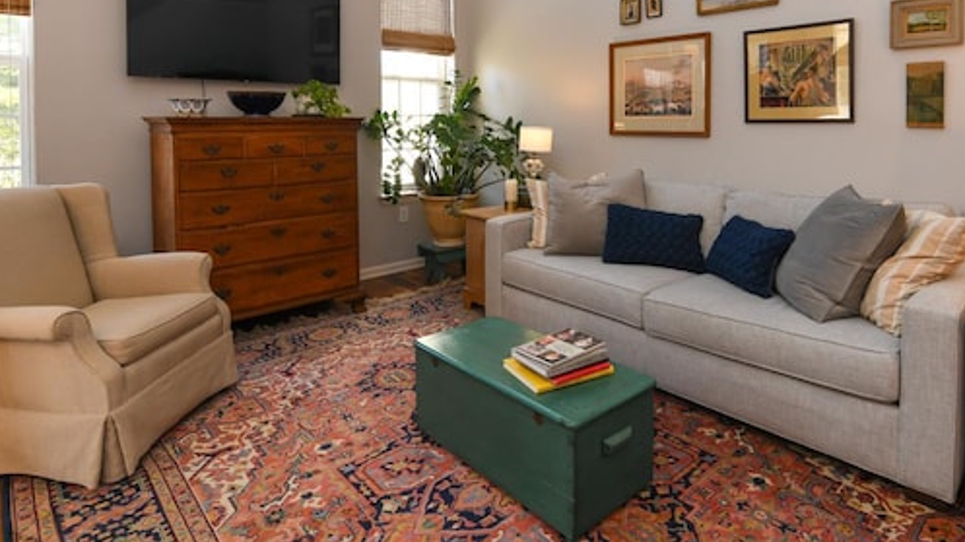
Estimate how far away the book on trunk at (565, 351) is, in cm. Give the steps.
Opposite edges: (524, 365), (601, 340)
True span ≈ 26.6 cm
Apparent span = sqrt((601 - 524)^2 + (365 - 340)^2) = 81 px
Focal length ≈ 600 px
Distance = focal length * true span / apparent span = 600 * 26.6 / 81 = 197.0 cm
